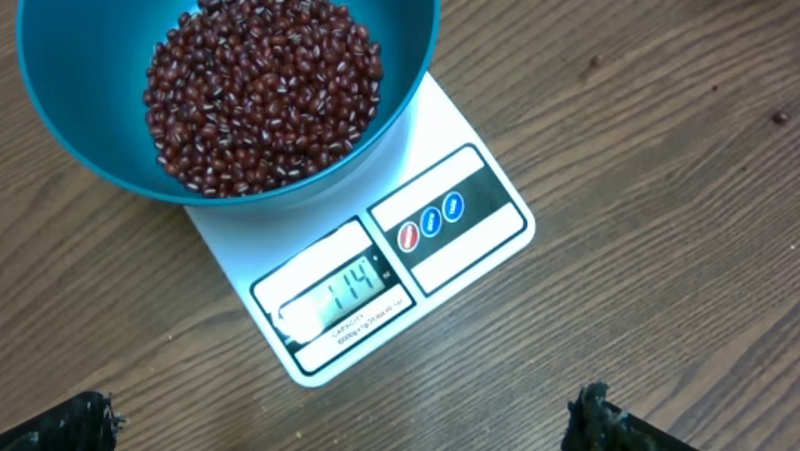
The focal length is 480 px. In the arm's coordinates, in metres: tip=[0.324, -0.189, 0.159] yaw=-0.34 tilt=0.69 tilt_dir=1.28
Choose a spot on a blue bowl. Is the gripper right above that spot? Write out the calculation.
Blue bowl: pixel (91, 24)
Spot straight below the gripper: (358, 385)
Gap right in the picture ≈ -0.122 m
Gap up in the picture ≈ 0.162 m
Picture right, in the arm's axes = (cos(yaw), sin(yaw)) = (cos(-0.34), sin(-0.34)) = (0.943, -0.333)
Picture up, in the arm's axes = (-sin(yaw), cos(yaw)) = (0.333, 0.943)
Move = gap right × picture right + gap up × picture up = -0.122 × (0.943, -0.333) + 0.162 × (0.333, 0.943) = (-0.061, 0.193) m
New position = tip + move = (0.324, -0.189) + (-0.061, 0.193) = (0.263, 0.004) m
Length of the move = √((-0.061)² + 0.193²) = 0.202 m
Lined up (within 0.02 m)? 0.202 ≥ 0.02, so no
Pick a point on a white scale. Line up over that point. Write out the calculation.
White scale: pixel (341, 264)
Spot straight below the gripper: (358, 385)
Gap right in the picture ≈ -0.009 m
Gap up in the picture ≈ 0.062 m
Picture right, in the arm's axes = (cos(yaw), sin(yaw)) = (cos(-0.34), sin(-0.34)) = (0.943, -0.333)
Picture up, in the arm's axes = (-sin(yaw), cos(yaw)) = (0.333, 0.943)
Move = gap right × picture right + gap up × picture up = -0.009 × (0.943, -0.333) + 0.062 × (0.333, 0.943) = (0.012, 0.061) m
New position = tip + move = (0.324, -0.189) + (0.012, 0.061) = (0.336, -0.128) m
Length of the move = √(0.012² + 0.061²) = 0.062 m
Lined up already (within 0.02 m)? 0.062 ≥ 0.02, so no
